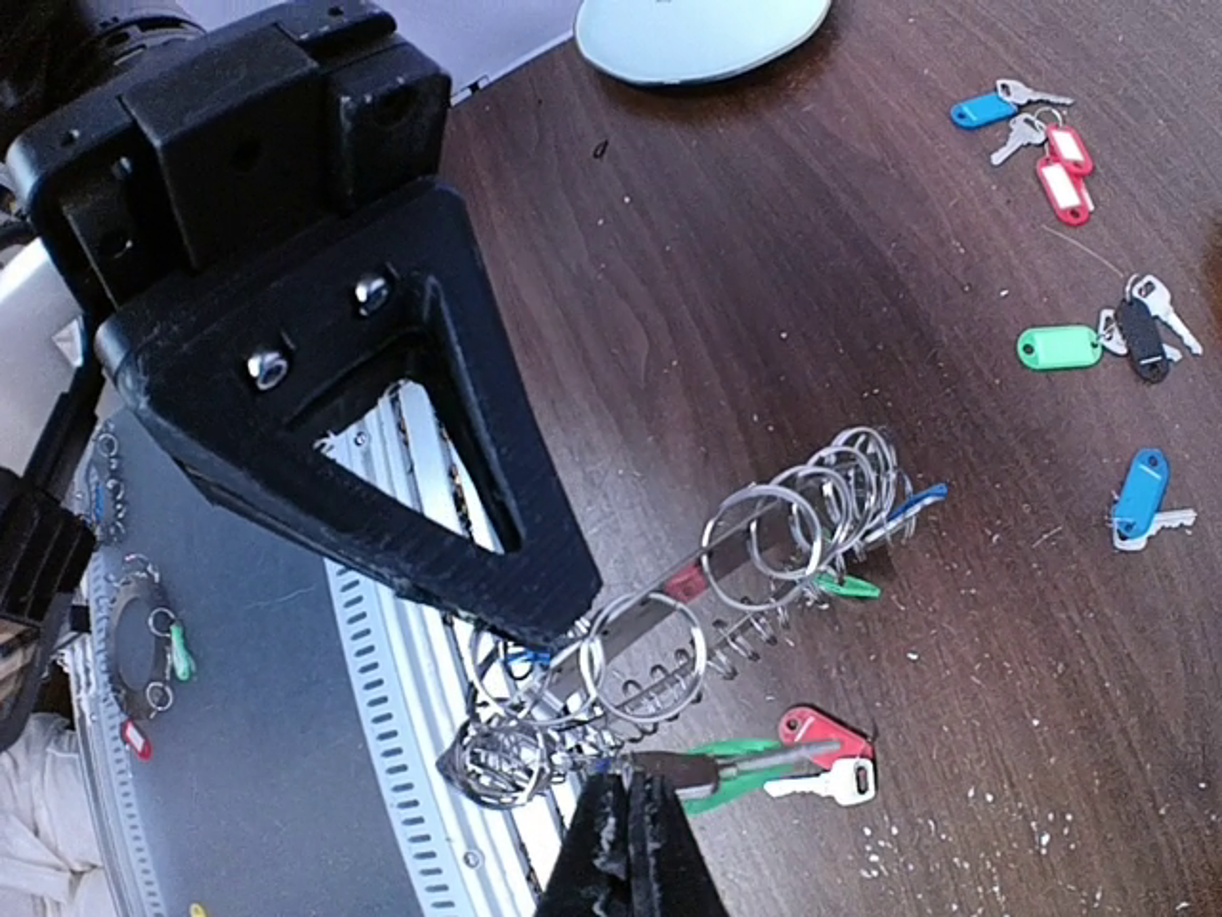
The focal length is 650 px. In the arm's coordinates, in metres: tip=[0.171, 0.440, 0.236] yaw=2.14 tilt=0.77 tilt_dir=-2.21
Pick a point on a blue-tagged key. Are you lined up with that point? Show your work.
Blue-tagged key: pixel (986, 109)
Going straight down, the gripper lands at: (776, 693)
Gap right in the image ≈ 0.173 m
Gap up in the image ≈ 0.323 m
Image right, in the arm's axes = (cos(yaw), sin(yaw)) = (cos(2.14), sin(2.14)) = (-0.539, 0.842)
Image up, in the arm's axes = (-sin(yaw), cos(yaw)) = (-0.842, -0.539)
Move = gap right × image right + gap up × image up = 0.173 × (-0.539, 0.842) + 0.323 × (-0.842, -0.539) = (-0.365, -0.028) m
New position = tip + move = (0.171, 0.440) + (-0.365, -0.028) = (-0.194, 0.412) m
Length of the move = √((-0.365)² + (-0.028)²) = 0.366 m
Lined up (within 0.02 m)? 0.366 ≥ 0.02, so no
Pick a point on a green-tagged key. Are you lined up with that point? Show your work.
Green-tagged key: pixel (1066, 344)
Going straight down, the gripper lands at: (776, 693)
Gap right in the image ≈ 0.171 m
Gap up in the image ≈ 0.158 m
Image right, in the arm's axes = (cos(yaw), sin(yaw)) = (cos(2.14), sin(2.14)) = (-0.539, 0.842)
Image up, in the arm's axes = (-sin(yaw), cos(yaw)) = (-0.842, -0.539)
Move = gap right × image right + gap up × image up = 0.171 × (-0.539, 0.842) + 0.158 × (-0.842, -0.539) = (-0.225, 0.059) m
New position = tip + move = (0.171, 0.440) + (-0.225, 0.059) = (-0.054, 0.499) m
Length of the move = √((-0.225)² + 0.059²) = 0.233 m
Lined up (within 0.02 m)? 0.233 ≥ 0.02, so no
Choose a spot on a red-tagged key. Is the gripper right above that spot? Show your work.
Red-tagged key: pixel (1066, 190)
Going straight down, the gripper lands at: (776, 693)
Gap right in the image ≈ 0.203 m
Gap up in the image ≈ 0.255 m
Image right, in the arm's axes = (cos(yaw), sin(yaw)) = (cos(2.14), sin(2.14)) = (-0.539, 0.842)
Image up, in the arm's axes = (-sin(yaw), cos(yaw)) = (-0.842, -0.539)
Move = gap right × image right + gap up × image up = 0.203 × (-0.539, 0.842) + 0.255 × (-0.842, -0.539) = (-0.324, 0.033) m
New position = tip + move = (0.171, 0.440) + (-0.324, 0.033) = (-0.153, 0.473) m
Length of the move = √((-0.324)² + 0.033²) = 0.326 m
Lined up (within 0.02 m)? 0.326 ≥ 0.02, so no
